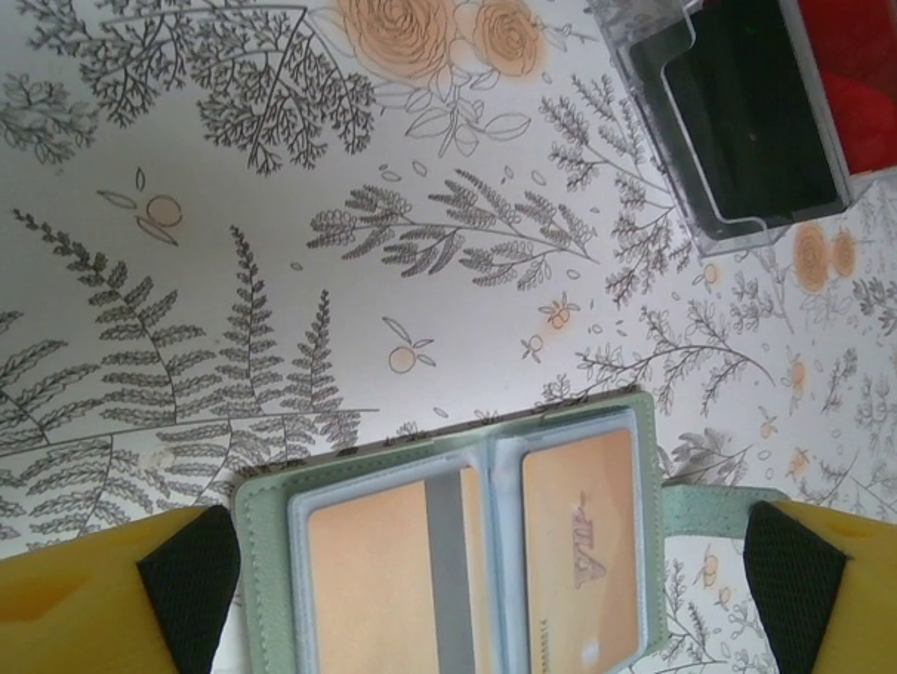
- From the point of view of a person staring straight into this camera, is the holder near <268, 513> toward their right or left?
A. right B. left
- A
- To reach the orange card near <592, 542> from the image centre, should the gripper move towards or away from the image's right edge?
A. towards B. away from
- A
- If the camera wanted to lean toward the holder near <268, 513>, which way would it lean, right or left?
A. right B. left
- B
